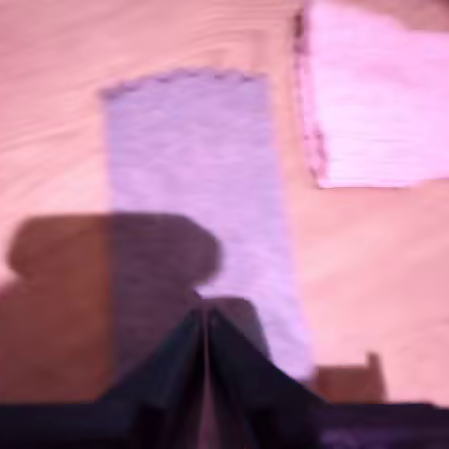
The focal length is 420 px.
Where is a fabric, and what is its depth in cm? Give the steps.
Position in the image: (194, 156)
Opposite edges: (118, 236), (285, 221)
Size in the image = √((285 - 118)² + (236 - 221)²) = 168 px
True size ≈ 7.8 cm
Distance = focal length × true size / size in the image = 420 × 7.8 / 168 = 19.5 cm
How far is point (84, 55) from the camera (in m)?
0.22
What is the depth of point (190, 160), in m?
0.21
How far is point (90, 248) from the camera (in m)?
0.19
